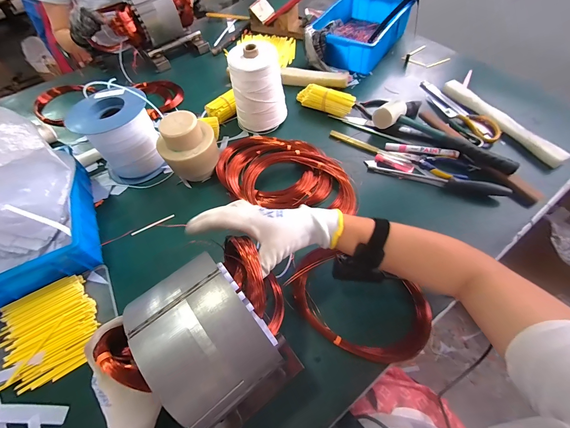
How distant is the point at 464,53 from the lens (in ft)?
4.886

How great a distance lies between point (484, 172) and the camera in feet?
1.803

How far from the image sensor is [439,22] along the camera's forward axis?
4.653 feet

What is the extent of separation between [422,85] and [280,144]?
0.417 m

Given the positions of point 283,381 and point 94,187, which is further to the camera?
point 94,187

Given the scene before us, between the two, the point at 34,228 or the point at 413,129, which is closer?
the point at 34,228

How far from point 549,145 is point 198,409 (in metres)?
0.743

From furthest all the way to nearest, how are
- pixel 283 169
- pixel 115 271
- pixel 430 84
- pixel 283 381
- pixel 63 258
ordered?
1. pixel 430 84
2. pixel 283 169
3. pixel 115 271
4. pixel 63 258
5. pixel 283 381

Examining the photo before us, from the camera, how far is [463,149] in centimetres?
56.0

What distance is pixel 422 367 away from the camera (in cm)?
107.2

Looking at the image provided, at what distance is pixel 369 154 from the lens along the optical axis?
1.983 ft

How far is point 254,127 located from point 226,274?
455mm

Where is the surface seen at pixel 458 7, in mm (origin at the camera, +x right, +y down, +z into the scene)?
(820, -976, 1319)

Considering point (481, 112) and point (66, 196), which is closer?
point (66, 196)

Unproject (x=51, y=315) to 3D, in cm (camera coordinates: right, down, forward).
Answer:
(-37.4, 16.3, 44.8)

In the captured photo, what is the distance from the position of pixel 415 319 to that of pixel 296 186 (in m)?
0.325

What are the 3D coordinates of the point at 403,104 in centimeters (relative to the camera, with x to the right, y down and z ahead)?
(26.6, -24.7, 63.0)

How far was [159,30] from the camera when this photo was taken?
81.9cm

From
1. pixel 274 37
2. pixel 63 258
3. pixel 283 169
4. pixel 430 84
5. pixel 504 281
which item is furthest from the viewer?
pixel 274 37

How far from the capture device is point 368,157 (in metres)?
0.596

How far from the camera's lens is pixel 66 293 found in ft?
1.532

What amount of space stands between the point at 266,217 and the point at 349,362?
24.8cm

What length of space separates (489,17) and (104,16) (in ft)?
5.114
